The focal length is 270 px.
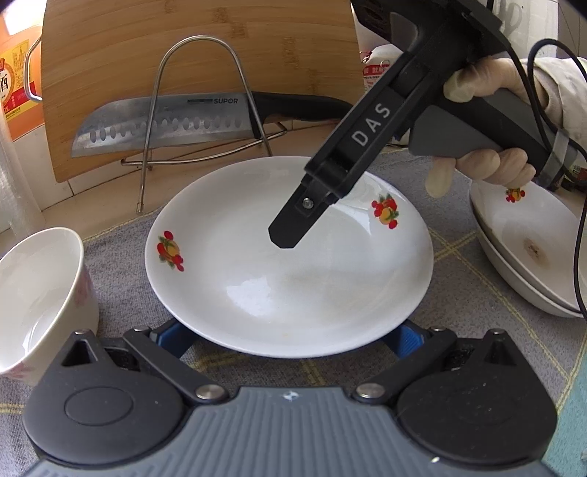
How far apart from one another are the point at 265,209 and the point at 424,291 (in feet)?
0.439

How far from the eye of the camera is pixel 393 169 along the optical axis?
0.292 metres

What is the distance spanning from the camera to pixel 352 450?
4.2 cm

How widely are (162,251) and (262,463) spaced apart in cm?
14.1

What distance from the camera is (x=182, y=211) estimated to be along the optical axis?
6.92 inches

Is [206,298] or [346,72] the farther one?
[346,72]

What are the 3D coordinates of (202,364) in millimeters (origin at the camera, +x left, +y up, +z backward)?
(47, -62, -131)

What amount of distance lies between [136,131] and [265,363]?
214 mm

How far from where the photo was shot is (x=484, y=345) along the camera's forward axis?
7.4 centimetres

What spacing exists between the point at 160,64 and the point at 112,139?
7.8cm

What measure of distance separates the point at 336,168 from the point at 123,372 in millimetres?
112

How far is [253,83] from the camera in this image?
233mm

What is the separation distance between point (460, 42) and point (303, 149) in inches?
9.87

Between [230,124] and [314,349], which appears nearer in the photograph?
[314,349]

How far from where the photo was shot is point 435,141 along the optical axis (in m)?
0.137

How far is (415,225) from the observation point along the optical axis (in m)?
0.166

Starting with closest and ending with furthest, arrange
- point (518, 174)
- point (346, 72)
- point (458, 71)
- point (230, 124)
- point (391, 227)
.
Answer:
point (458, 71) → point (518, 174) → point (391, 227) → point (230, 124) → point (346, 72)

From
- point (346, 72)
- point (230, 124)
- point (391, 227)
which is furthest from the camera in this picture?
point (346, 72)

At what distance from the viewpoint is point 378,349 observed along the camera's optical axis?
0.138 metres

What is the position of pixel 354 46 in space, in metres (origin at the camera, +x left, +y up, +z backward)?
(-0.077, 0.245, -0.261)

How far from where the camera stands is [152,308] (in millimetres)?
156

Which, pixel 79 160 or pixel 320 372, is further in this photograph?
pixel 79 160

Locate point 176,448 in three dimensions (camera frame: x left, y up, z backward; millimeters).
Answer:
(23, -40, -40)
